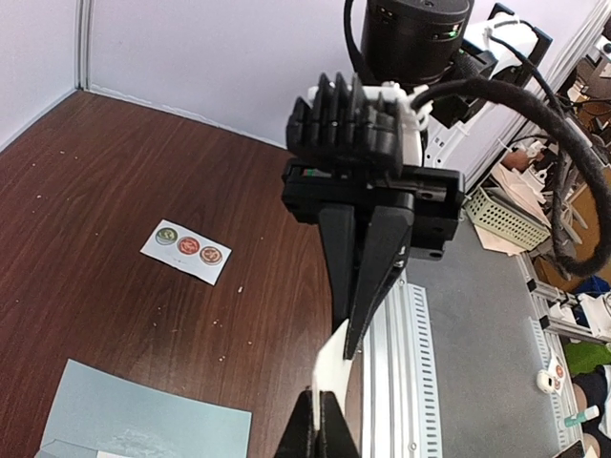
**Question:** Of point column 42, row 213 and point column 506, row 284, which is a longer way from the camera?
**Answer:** point column 506, row 284

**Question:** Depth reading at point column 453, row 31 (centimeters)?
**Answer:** about 13.5 cm

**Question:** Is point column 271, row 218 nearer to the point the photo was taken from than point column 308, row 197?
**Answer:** no

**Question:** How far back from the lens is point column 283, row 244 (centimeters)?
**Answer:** about 50.1 cm

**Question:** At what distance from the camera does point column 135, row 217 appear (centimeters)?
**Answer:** about 42.6 cm

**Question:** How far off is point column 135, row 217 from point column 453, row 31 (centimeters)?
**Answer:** about 45.3 cm

